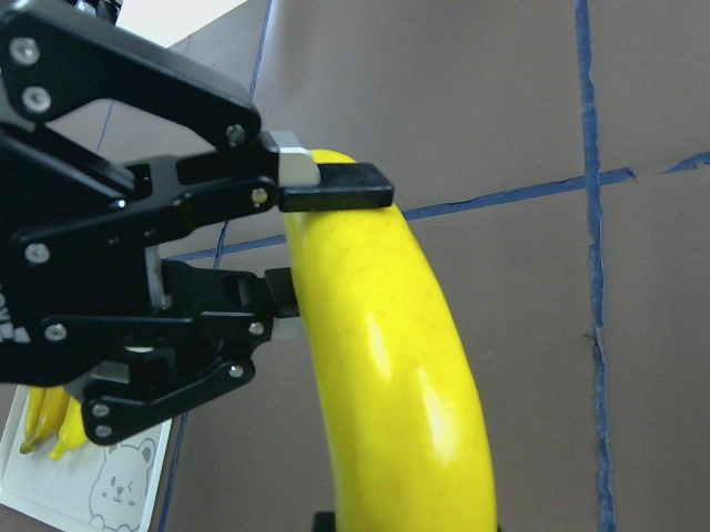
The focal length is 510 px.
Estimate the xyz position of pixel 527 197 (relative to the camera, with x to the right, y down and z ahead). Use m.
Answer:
(0.126, -0.049, 0.379)

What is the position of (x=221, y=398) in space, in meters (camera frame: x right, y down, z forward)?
(-0.132, 0.132, 0.502)

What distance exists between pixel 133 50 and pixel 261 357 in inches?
15.88

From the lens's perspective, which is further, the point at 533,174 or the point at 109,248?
the point at 533,174

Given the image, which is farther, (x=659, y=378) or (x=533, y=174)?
(x=533, y=174)

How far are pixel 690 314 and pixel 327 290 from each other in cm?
25.8

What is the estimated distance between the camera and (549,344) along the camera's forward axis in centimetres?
33.5

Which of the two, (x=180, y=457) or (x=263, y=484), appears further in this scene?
(x=180, y=457)

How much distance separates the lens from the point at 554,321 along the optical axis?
1.110 ft

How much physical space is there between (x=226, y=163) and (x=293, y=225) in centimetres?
2.9

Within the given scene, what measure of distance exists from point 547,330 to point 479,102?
20.5cm

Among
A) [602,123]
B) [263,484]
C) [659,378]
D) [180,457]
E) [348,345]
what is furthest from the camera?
[180,457]

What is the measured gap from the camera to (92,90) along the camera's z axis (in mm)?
110

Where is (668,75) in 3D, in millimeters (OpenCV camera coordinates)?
(211, -128, 346)

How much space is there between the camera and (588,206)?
350mm

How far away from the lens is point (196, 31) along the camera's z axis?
81.0 centimetres

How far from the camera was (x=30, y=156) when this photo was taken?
0.384 ft

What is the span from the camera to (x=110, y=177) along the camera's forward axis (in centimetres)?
12.9

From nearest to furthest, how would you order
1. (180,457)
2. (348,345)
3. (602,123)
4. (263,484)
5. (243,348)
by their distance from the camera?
(348,345)
(243,348)
(602,123)
(263,484)
(180,457)

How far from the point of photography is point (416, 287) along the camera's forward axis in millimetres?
129

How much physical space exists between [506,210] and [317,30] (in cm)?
36.4

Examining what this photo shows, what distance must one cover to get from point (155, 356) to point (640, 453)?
0.26 metres

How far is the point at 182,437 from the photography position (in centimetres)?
51.8
